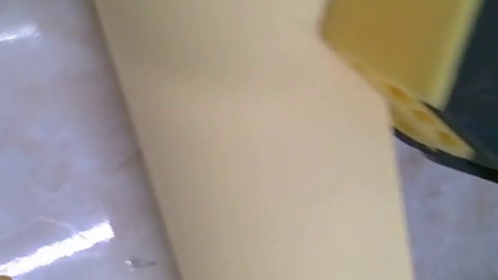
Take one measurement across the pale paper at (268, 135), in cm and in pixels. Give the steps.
Actual size ~ 8.1 cm
Endpoints: (148, 165), (383, 107)
Size in the image = sqrt((383 - 148)**2 + (165 - 107)**2) = 242 px
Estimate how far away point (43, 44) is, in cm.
16.7
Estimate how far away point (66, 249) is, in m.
0.184
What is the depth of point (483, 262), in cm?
43.3
